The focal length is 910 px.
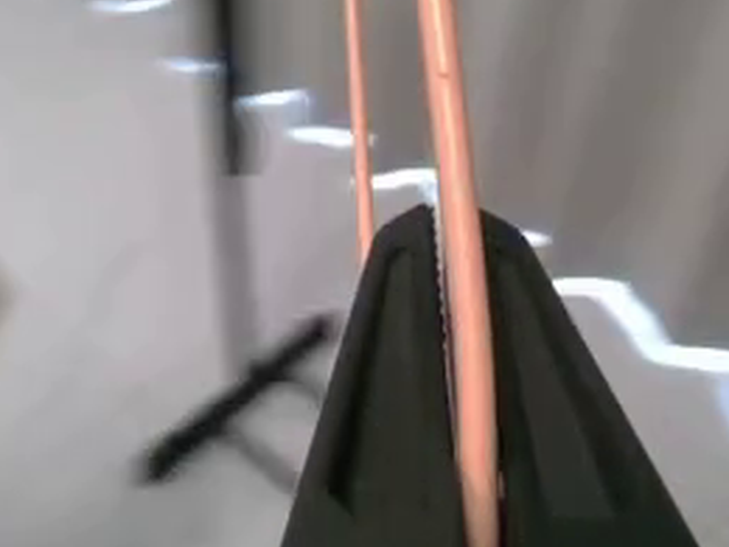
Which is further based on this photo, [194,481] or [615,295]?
[615,295]

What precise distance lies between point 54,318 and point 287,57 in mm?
717

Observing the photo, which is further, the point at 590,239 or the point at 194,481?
the point at 590,239

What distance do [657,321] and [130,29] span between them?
4.258 ft

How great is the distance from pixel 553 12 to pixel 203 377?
2.543 ft

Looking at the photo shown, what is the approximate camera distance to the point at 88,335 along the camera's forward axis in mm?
1464

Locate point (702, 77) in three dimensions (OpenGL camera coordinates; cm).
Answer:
(47.1, 27.3, -125.5)

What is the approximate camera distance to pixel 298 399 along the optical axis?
4.602 ft

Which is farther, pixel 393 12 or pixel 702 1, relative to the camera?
pixel 393 12

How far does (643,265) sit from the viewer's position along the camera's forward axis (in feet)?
4.977

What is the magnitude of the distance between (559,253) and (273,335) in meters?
0.525

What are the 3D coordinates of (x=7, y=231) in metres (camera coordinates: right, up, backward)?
(-0.634, 0.075, -1.610)

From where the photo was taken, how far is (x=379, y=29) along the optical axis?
1.578 metres

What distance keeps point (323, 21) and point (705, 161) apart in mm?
758

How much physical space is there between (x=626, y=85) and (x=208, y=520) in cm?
87.1

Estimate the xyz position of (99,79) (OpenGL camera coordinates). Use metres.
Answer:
(-0.557, 0.407, -1.906)

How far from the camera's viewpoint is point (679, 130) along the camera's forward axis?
132.6 centimetres

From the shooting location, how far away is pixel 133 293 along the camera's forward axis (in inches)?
60.28

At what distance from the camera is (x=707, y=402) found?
1444 mm

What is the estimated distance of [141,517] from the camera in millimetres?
1255

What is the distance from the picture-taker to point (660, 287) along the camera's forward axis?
1505 mm
